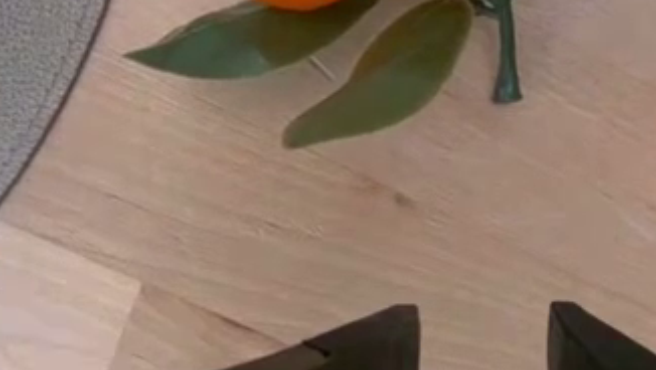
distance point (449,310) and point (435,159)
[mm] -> Roughly 37 mm
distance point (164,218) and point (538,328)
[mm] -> Roughly 93 mm
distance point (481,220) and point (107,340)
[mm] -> Roughly 96 mm
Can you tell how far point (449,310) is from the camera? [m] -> Roughly 0.16 m
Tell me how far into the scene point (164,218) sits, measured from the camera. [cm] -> Roughly 16 cm
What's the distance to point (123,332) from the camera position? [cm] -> Roughly 17 cm
